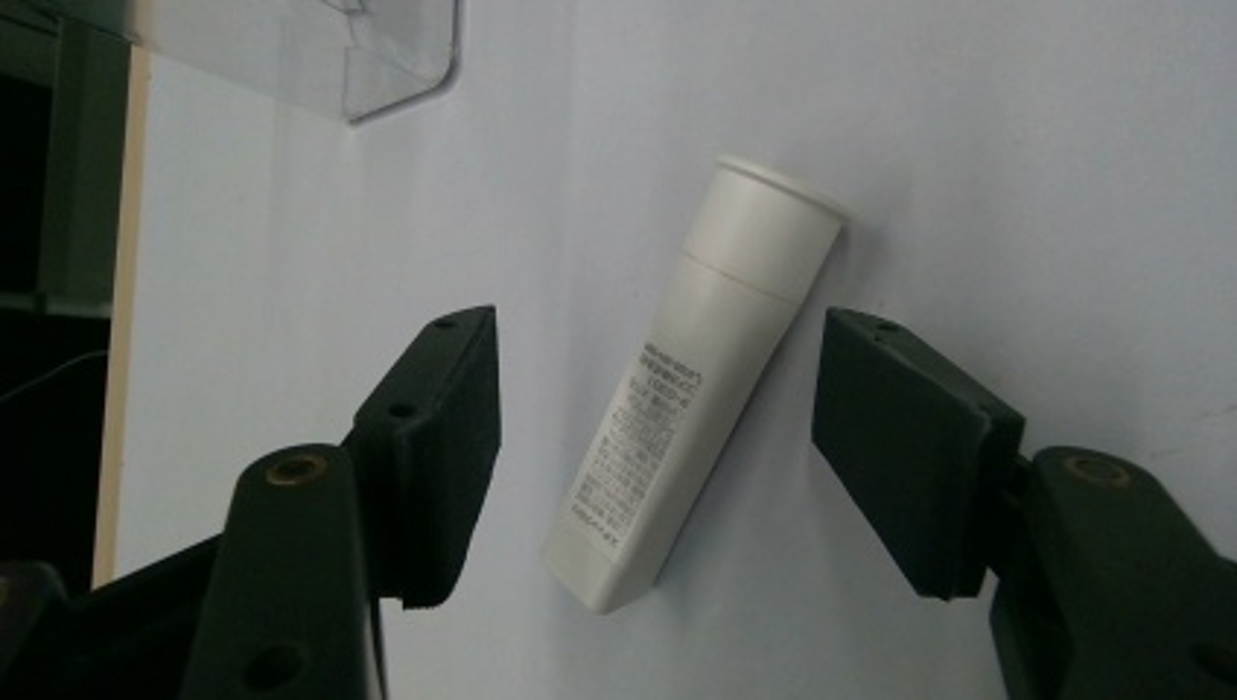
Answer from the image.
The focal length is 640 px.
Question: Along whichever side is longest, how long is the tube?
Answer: The physical length of the tube comes to roughly 9.0cm.

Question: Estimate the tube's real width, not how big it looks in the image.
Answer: The true width of the tube is 2.3cm.

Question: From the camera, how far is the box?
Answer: Measured from the camera, the box is 17.5cm away.

